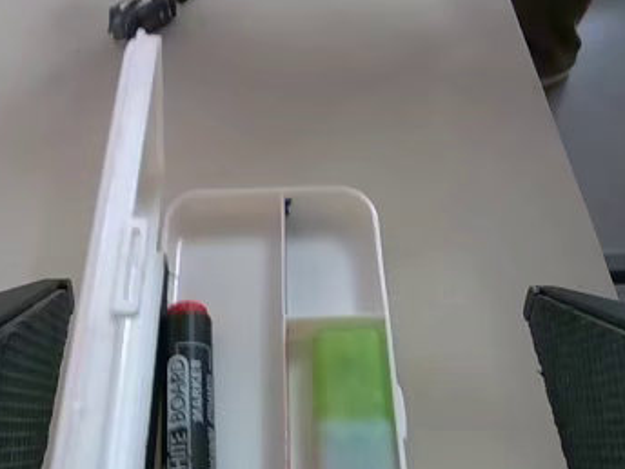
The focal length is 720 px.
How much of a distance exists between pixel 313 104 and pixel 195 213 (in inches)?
3.12

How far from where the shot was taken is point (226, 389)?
9.98 inches

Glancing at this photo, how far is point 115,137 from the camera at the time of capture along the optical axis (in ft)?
0.621

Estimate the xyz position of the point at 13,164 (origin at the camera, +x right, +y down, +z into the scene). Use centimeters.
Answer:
(-13.4, -3.1, 31.2)

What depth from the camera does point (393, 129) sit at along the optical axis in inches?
12.74

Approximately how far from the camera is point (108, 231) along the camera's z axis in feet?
0.556

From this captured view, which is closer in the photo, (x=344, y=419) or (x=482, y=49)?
(x=344, y=419)

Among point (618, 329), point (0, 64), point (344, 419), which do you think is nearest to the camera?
point (618, 329)

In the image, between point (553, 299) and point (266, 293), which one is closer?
point (553, 299)

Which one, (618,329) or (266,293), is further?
(266,293)

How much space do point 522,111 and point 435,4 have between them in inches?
3.30

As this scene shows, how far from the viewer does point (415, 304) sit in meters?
0.271

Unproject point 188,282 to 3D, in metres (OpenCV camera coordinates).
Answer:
(-0.049, 0.019, 0.278)

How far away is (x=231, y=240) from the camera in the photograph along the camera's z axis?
0.946 feet

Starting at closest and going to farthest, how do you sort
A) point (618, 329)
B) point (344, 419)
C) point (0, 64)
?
1. point (618, 329)
2. point (344, 419)
3. point (0, 64)

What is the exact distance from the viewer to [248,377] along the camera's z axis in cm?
25.6

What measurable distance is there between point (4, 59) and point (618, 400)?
1.142 feet

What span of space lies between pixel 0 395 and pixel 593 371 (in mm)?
68

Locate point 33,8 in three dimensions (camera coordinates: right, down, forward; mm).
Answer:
(-149, -121, 374)

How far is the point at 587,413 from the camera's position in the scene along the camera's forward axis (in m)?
0.089

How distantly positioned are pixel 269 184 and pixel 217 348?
78mm

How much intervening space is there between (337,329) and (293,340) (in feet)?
0.054

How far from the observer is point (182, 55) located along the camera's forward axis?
35.3cm
